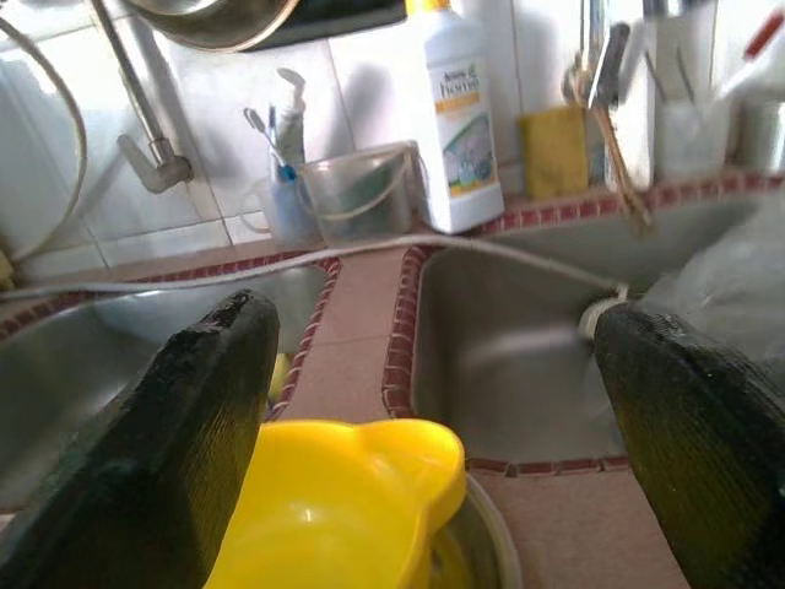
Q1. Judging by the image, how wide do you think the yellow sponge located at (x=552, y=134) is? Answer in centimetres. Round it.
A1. 6 centimetres

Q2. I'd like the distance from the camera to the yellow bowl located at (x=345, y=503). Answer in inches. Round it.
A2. 7 inches

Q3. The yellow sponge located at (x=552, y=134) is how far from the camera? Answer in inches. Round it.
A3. 20 inches

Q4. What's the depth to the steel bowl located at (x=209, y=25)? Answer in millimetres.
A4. 467 millimetres

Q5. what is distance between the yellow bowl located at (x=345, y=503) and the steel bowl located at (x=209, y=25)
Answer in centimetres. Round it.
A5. 47 centimetres

